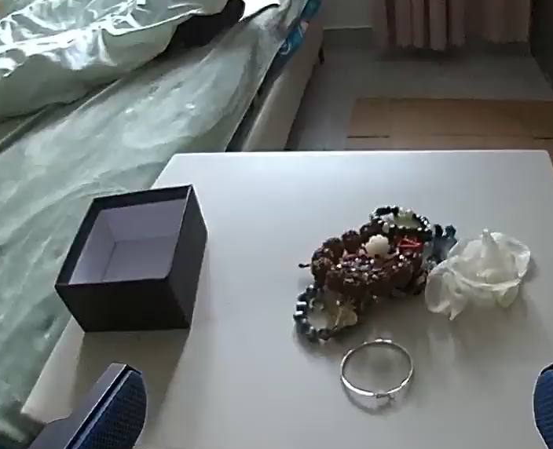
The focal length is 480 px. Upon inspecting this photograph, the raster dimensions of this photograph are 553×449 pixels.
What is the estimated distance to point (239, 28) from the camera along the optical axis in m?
0.957

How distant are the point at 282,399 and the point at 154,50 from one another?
748mm

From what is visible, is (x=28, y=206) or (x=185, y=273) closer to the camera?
(x=185, y=273)

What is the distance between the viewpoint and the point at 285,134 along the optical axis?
1.201m

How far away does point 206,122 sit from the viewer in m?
0.717

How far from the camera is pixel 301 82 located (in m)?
1.364

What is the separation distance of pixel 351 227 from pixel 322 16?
5.284 feet

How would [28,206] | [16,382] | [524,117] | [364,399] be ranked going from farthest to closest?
[524,117], [28,206], [16,382], [364,399]

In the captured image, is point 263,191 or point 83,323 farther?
point 263,191

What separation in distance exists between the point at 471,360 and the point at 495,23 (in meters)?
1.643

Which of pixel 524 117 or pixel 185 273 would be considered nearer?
pixel 185 273

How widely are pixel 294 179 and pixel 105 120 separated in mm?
383

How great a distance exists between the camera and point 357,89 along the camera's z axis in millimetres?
1589

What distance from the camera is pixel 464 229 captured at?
400mm

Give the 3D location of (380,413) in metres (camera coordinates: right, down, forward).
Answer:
(0.065, 0.122, 0.291)

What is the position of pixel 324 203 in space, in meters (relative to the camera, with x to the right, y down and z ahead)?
(0.046, -0.020, 0.466)

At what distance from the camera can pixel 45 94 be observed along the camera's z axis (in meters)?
0.817

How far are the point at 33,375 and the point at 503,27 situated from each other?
1804mm

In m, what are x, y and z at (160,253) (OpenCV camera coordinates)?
(-0.109, 0.027, 0.445)

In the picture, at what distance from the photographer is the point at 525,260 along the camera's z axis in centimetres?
35.5

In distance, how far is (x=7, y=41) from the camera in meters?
1.116

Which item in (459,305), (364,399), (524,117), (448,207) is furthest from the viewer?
(524,117)

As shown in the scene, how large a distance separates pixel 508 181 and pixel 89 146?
55.6 cm
